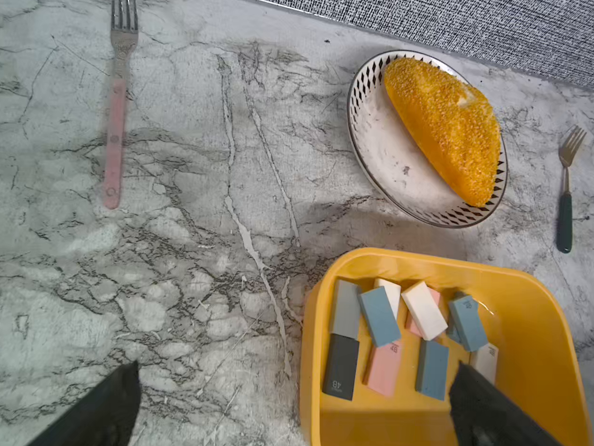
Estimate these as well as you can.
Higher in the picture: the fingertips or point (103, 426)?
the fingertips
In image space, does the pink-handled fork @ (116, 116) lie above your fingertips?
yes
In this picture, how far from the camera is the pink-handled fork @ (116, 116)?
0.281 m
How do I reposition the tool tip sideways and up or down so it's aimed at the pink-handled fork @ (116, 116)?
left by 0.151 m, then up by 0.022 m
